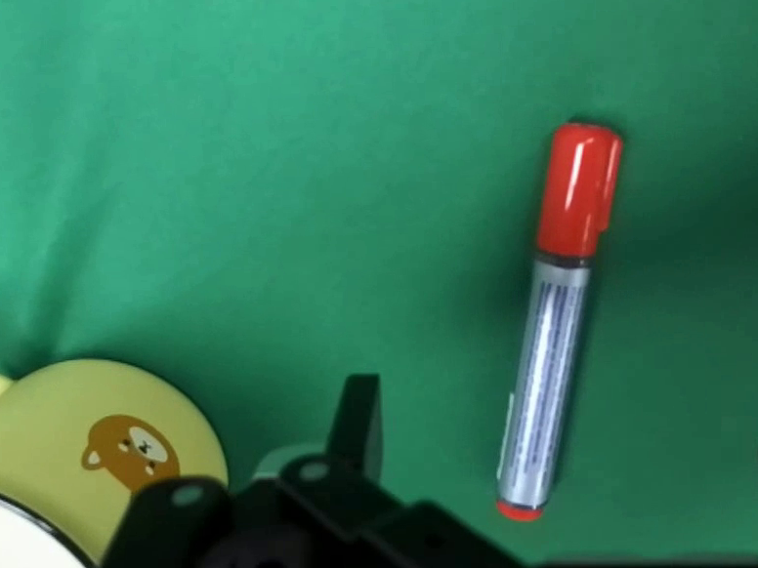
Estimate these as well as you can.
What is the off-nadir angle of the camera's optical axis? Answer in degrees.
20 deg.
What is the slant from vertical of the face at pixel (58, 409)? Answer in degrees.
1 deg.
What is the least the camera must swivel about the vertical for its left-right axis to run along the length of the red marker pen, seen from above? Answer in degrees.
85 deg.
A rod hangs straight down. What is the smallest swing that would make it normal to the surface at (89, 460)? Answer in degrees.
90 deg.
